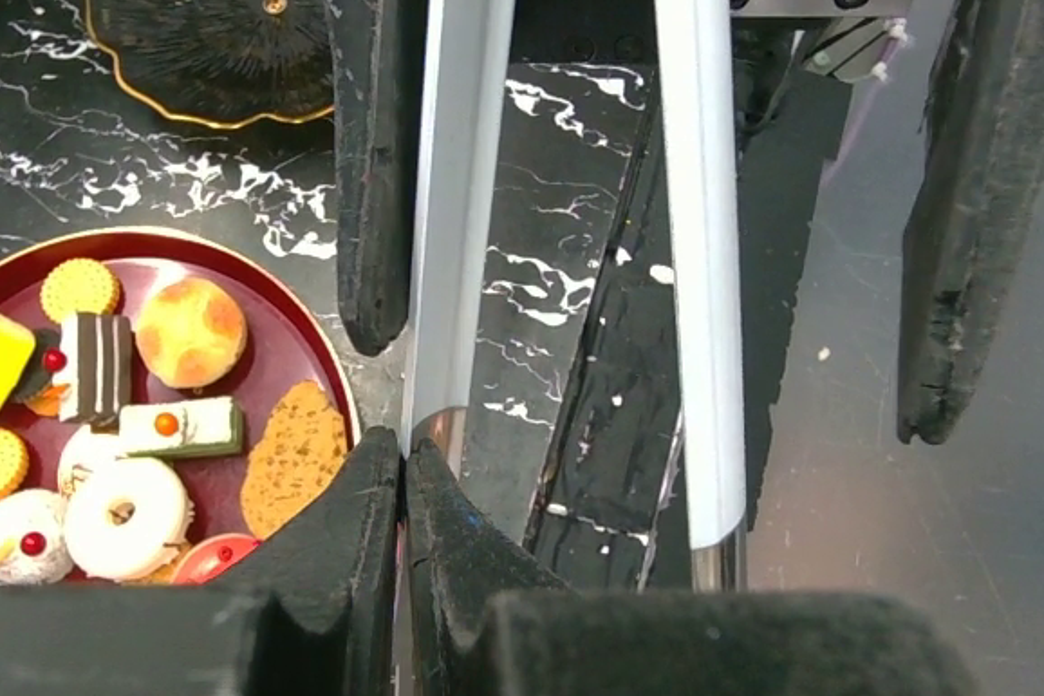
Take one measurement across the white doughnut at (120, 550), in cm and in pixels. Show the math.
True span ≈ 6.8 cm
Edge pixels: (69, 547), (184, 489)
Span in the image = √((184 − 69)² + (547 − 489)²) = 129 px
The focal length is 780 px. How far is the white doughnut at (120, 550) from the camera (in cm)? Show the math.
Distance from the camera = focal length × true span / span in the image = 780 × 6.8 / 129 = 41.1 cm
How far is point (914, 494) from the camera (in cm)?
46.0
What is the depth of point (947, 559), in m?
0.45
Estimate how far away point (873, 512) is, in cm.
45.8
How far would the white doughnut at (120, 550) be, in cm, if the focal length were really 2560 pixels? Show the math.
Distance from the camera = focal length × true span / span in the image = 2560 × 6.8 / 129 = 134.9 cm
